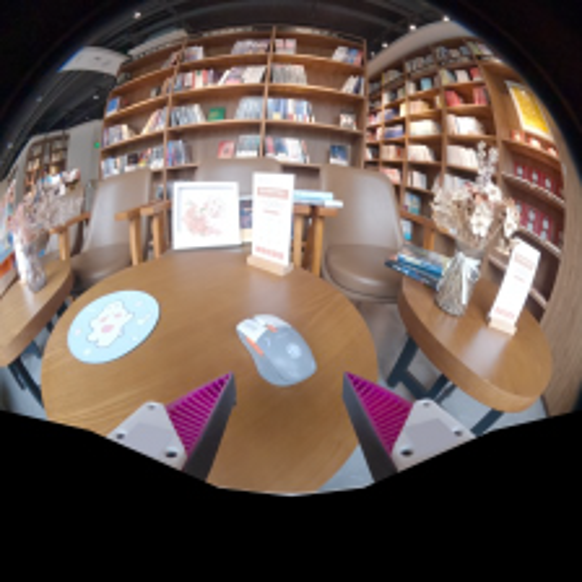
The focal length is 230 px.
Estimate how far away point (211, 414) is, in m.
0.098
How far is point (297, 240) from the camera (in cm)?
85.9
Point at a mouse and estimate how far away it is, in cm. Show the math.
Pixel: (279, 352)
Edges: (255, 360), (299, 336)
Size in pixels = √((299 - 255)² + (360 - 336)²) = 50 px
True size ≈ 6.0 cm
Depth = focal length · true size / size in pixels = 230 · 6.0 / 50 = 27.6 cm
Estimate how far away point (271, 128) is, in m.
1.683
